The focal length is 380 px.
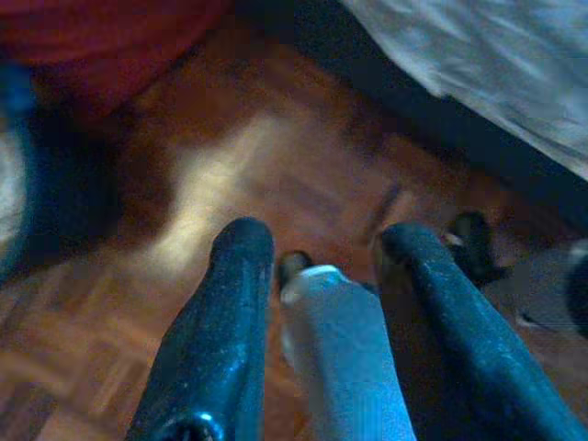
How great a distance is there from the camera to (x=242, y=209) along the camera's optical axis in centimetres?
63.3

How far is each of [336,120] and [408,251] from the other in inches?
22.72

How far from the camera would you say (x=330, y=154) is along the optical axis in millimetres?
634

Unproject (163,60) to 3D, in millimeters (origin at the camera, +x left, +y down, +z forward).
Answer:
(202, -240, 546)

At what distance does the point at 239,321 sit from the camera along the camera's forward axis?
6.1 cm

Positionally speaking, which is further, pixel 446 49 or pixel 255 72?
pixel 255 72

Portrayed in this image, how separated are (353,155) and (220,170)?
0.751 feet

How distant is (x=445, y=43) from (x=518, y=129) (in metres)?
0.14

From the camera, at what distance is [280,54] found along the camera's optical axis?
24.03 inches

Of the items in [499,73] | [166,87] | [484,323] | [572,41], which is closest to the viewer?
[484,323]

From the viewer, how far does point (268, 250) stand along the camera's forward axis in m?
0.09

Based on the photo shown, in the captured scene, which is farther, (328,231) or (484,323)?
(328,231)

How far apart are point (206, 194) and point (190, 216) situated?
46 millimetres

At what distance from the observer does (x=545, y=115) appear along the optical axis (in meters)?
0.37

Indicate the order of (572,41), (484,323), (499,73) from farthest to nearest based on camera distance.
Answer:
(499,73) → (572,41) → (484,323)

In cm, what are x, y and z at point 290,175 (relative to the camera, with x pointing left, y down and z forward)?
(1.4, -7.8, 63.3)

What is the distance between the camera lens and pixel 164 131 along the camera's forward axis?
24.27 inches

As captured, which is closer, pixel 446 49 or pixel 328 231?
pixel 446 49

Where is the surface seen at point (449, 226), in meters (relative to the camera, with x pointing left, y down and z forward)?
(-0.270, 0.009, 0.660)

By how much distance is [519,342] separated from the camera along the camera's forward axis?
0.06 meters

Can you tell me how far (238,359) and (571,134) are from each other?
440mm

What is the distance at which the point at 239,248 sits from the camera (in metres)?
0.08

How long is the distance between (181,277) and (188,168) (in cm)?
18.5
